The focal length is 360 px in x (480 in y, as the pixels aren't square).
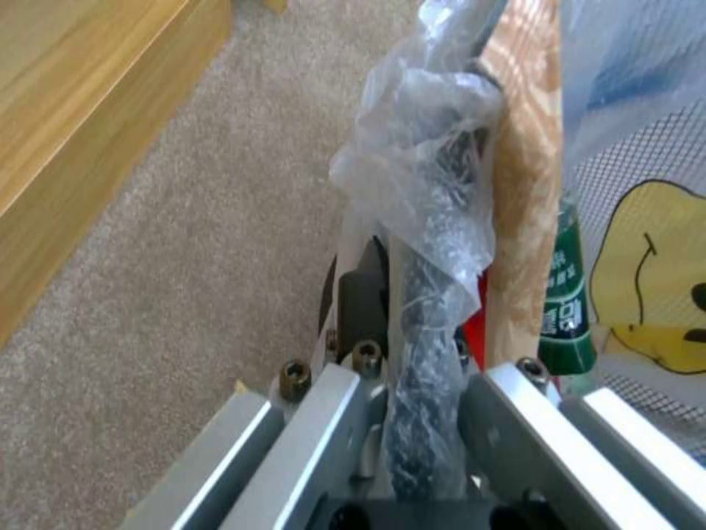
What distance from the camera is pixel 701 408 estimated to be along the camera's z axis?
193 millimetres

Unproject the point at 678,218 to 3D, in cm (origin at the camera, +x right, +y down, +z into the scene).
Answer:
(16.6, -1.9, 17.9)

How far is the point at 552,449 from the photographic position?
0.071 metres

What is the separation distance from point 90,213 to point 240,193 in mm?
157

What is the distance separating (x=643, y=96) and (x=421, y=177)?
0.381 feet

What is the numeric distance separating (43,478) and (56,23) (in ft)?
1.035

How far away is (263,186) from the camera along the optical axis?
0.460 metres

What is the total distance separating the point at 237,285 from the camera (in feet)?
1.344

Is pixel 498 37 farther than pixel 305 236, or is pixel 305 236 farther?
pixel 305 236

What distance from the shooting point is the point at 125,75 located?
0.349 m

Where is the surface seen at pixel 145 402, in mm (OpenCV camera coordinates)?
(-198, 97, 343)

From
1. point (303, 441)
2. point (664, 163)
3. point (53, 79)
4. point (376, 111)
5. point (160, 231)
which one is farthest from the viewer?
point (160, 231)

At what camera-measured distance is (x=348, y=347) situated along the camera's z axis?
11.2cm

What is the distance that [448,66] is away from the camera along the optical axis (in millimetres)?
107

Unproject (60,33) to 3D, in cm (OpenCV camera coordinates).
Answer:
(-27.9, -16.9, 34.1)

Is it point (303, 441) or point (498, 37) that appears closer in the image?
point (303, 441)

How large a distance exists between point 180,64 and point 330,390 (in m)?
0.448

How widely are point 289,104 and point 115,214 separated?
24.9cm

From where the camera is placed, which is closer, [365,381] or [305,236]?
[365,381]

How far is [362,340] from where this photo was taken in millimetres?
113

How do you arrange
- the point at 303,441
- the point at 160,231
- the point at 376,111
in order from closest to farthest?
the point at 303,441
the point at 376,111
the point at 160,231

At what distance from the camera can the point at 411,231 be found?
10.4cm

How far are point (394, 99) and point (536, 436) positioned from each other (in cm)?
8.3
